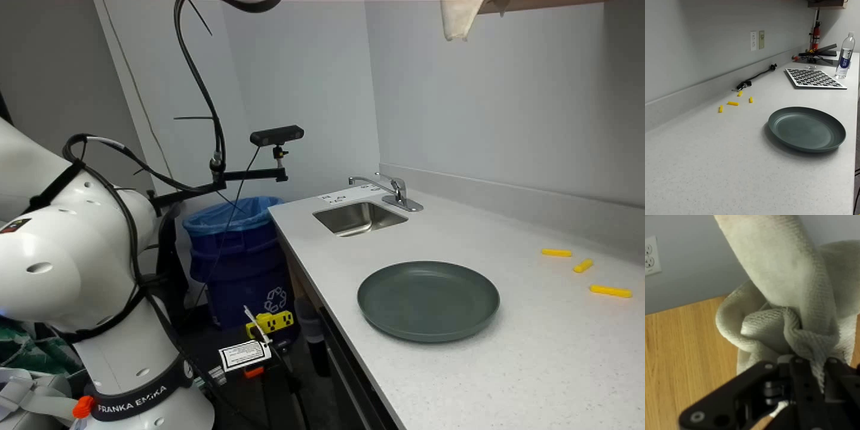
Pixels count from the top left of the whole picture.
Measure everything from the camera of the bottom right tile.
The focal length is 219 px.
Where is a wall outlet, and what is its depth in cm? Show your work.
Position in the image: (648, 256)
Opposite edges: (645, 238), (652, 274)
Apparent span = √((652 - 645)² + (274 - 238)²) = 37 px
Physical span ≈ 11.8 cm
Distance = focal length × physical span / apparent span = 219 × 11.8 / 37 = 69.8 cm
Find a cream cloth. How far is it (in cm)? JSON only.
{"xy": [778, 259], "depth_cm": 14.8}
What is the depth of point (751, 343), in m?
0.158
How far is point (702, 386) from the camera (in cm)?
22.2
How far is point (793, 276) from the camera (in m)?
0.147
